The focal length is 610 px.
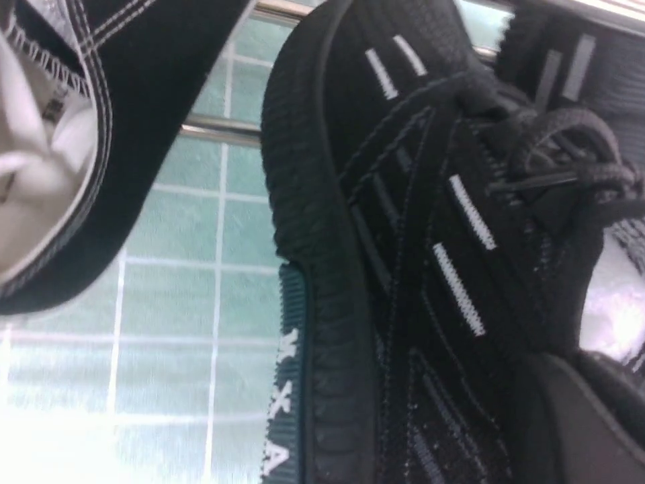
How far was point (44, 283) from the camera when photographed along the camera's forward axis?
0.624 ft

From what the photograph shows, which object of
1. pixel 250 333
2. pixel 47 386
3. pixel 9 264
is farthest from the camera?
pixel 250 333

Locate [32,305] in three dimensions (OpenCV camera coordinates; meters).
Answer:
(-0.090, 0.020, 0.189)

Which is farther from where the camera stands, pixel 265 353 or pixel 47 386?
pixel 265 353

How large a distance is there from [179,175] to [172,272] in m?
0.053

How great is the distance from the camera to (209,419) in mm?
319

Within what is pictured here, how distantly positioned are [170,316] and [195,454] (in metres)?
0.072

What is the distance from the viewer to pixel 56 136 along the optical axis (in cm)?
19.2

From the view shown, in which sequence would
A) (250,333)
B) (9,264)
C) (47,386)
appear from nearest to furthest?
(9,264)
(47,386)
(250,333)

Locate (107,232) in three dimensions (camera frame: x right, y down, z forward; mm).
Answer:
(-70, -3, 198)

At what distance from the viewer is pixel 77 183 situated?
0.192 metres

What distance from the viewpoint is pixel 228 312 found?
1.085 ft

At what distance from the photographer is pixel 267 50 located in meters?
0.363

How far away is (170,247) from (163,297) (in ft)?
0.089

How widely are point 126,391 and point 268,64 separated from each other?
201 mm

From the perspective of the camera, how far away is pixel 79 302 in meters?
0.306

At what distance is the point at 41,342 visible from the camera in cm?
29.7

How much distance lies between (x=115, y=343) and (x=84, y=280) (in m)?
0.120

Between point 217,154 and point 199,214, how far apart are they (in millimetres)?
36

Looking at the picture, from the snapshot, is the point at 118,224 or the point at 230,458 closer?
the point at 118,224

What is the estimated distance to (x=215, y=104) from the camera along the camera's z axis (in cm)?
34.7

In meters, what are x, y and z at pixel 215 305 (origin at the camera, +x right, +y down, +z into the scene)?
(-0.058, 0.035, 0.329)

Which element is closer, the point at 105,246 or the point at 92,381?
the point at 105,246
